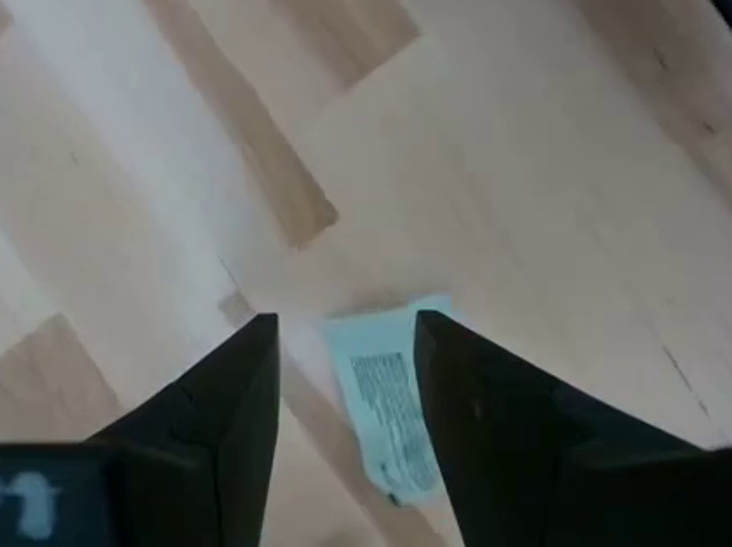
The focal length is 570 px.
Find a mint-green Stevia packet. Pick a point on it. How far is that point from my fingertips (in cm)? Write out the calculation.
Where the fingertips would meet: at (353, 339), depth ≈ 11.0 cm
Mint-green Stevia packet: at (385, 395), depth ≈ 14.7 cm
Ahead = object depth − fingertip depth = 14.7 − 11.0 = 3.7 cm
Right of the fingertips ≈ 1.2 cm
Down from the fingertips ≈ 2.1 cm
Total distance = √(ahead² + right² + down²) = √(3.7² + 1.2² + 2.1²) = 4.4 cm
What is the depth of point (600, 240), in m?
0.132
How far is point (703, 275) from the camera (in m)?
0.128
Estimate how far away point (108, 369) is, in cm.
16.4
